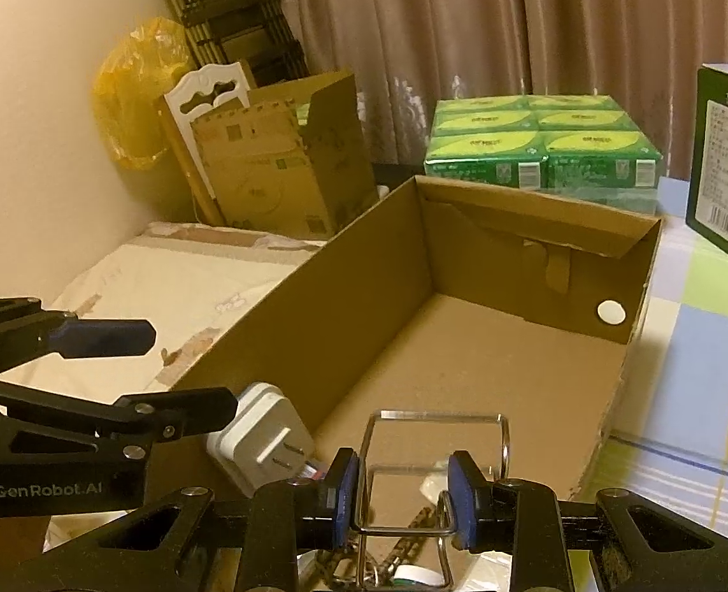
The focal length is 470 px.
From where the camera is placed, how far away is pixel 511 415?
344mm

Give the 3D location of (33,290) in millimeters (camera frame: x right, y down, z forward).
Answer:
(-1090, -48, 1295)

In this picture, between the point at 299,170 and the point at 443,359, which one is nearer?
the point at 443,359

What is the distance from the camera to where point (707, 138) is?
39.8cm

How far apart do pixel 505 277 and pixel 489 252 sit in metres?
0.027

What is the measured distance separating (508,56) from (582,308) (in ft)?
4.262

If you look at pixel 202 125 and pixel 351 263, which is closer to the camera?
pixel 351 263

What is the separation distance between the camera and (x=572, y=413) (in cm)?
32.9

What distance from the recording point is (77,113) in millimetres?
1275

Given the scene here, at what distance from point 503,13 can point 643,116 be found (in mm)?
544

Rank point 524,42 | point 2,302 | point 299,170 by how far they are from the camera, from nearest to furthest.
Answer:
point 2,302 < point 299,170 < point 524,42

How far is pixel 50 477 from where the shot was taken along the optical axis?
0.335ft

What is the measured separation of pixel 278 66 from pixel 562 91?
3.638ft

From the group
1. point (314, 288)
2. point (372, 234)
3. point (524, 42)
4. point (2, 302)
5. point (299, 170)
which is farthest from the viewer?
point (524, 42)

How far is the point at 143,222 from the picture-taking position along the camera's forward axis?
1.587 meters

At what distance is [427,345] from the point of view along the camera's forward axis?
0.423 meters

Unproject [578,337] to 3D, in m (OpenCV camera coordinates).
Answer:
(0.186, 0.034, 0.385)

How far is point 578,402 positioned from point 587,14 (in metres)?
1.271

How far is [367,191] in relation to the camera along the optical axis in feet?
4.503

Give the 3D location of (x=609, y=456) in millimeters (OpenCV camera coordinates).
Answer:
(176, 113, 296)

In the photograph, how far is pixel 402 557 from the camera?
267mm

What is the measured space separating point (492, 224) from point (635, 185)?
0.215 metres
